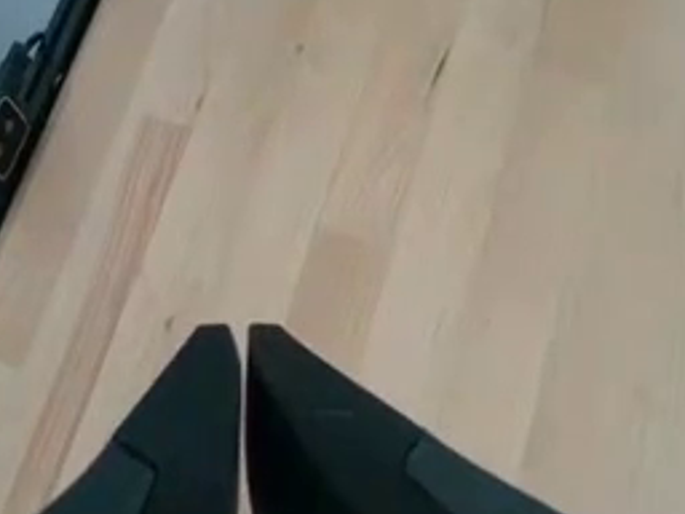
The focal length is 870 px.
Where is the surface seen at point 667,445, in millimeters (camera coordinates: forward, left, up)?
(503, -164, -98)

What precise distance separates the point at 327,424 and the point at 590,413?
0.452m

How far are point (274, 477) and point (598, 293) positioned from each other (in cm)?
45.9

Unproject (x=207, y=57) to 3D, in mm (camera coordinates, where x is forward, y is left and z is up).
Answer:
(568, 91, 133)

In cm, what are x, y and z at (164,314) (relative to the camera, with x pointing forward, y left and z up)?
(51.3, 10.8, -3.5)

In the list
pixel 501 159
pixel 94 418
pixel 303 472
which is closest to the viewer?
pixel 303 472

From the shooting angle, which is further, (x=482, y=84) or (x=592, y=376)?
(x=482, y=84)

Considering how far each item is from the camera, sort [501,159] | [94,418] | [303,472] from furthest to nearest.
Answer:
[501,159]
[94,418]
[303,472]

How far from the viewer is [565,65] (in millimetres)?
571

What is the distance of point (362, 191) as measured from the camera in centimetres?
54.1

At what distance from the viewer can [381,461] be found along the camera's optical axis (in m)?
0.071

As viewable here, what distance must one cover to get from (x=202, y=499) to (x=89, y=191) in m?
0.501

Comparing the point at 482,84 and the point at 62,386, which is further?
the point at 482,84

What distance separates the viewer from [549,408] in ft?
1.659

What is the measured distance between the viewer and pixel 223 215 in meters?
0.533

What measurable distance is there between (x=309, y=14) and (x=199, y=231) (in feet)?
0.550

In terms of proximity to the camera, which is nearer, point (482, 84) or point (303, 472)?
point (303, 472)

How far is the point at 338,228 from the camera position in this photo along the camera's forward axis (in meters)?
0.533

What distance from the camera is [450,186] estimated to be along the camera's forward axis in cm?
54.4

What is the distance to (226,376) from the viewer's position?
0.281 ft

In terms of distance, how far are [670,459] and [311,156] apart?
25.5 centimetres

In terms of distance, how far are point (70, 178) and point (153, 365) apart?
0.136m

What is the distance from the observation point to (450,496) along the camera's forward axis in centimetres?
6.7
